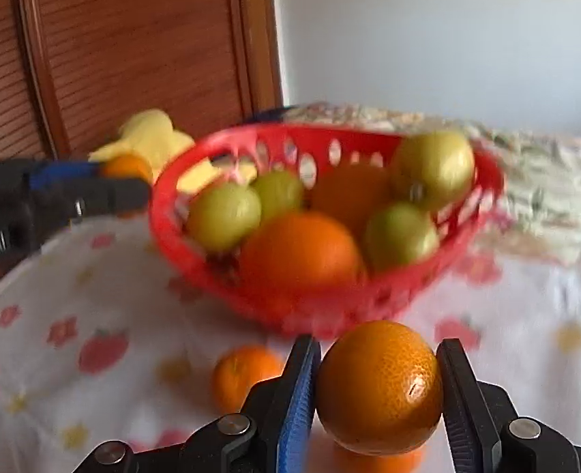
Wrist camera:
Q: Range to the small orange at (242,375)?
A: around 222 mm
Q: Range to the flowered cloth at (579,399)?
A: around 197 mm
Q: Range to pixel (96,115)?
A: around 911 mm
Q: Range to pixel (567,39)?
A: around 1425 mm
